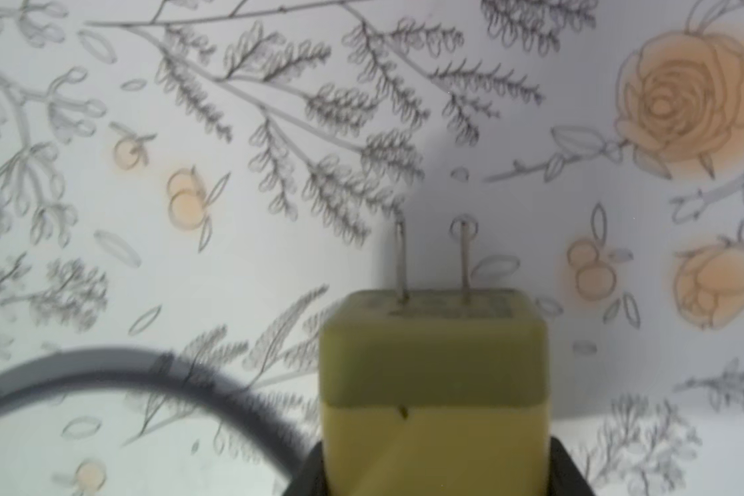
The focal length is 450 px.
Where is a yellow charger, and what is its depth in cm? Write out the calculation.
Location: (432, 361)
Edges: (321, 401), (549, 401)
Apparent size = 549 - 321 = 228 px
True size ~ 3.9 cm
Distance = focal length * true size / apparent size = 450 * 3.9 / 228 = 7.7 cm
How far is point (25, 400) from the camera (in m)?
0.12
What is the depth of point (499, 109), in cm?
10.2
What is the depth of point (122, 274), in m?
0.12
